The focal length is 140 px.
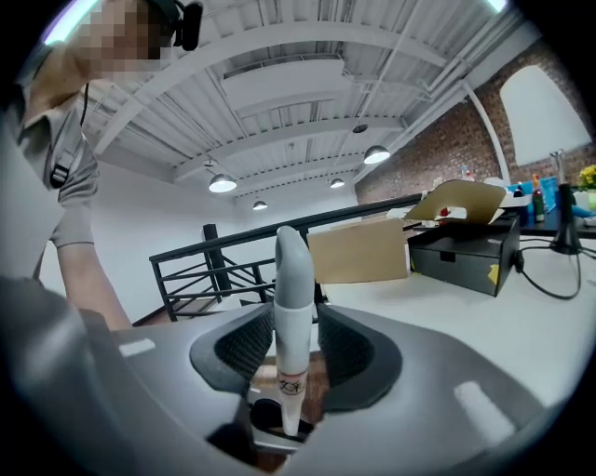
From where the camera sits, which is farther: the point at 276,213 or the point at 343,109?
the point at 276,213

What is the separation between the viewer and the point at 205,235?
2071 mm

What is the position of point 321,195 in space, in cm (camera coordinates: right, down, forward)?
(125.7, -171.4, 608.4)

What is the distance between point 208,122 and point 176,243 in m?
2.589

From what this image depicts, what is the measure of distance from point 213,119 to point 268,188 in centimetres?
432.5

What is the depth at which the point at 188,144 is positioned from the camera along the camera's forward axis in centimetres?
214.5

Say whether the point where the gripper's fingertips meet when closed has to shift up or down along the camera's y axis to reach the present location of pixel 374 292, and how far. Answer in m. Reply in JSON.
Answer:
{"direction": "down", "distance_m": 0.068}

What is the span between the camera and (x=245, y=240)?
0.947 metres

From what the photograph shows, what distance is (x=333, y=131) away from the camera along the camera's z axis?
8.114 feet

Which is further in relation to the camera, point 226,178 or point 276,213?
point 276,213

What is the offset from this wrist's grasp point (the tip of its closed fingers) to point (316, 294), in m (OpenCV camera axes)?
(0.167, 0.374, 0.836)

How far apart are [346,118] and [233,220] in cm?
549.2

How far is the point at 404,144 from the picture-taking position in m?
2.659

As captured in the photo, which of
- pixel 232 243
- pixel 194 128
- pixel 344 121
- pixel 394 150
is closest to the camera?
pixel 232 243

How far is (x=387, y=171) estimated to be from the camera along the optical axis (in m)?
3.714

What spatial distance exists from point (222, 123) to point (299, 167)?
2.963m

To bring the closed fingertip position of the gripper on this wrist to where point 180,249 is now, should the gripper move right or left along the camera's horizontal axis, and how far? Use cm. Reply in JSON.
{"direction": "left", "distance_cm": 92.2}

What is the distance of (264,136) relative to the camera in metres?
2.523

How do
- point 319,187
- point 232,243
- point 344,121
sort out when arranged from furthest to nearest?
point 319,187 → point 344,121 → point 232,243

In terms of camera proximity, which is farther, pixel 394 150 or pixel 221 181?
pixel 394 150

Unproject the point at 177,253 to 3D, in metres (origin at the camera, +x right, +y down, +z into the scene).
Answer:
(-0.965, 0.161, 0.972)

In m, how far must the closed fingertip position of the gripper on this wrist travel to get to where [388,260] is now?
0.273

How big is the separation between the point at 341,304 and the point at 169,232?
3.587 metres

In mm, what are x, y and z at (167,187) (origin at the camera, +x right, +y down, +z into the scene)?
(-2900, -1075, 2499)

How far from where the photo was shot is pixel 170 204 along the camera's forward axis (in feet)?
8.544

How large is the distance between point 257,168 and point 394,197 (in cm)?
439.0

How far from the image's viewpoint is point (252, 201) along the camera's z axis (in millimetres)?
6219
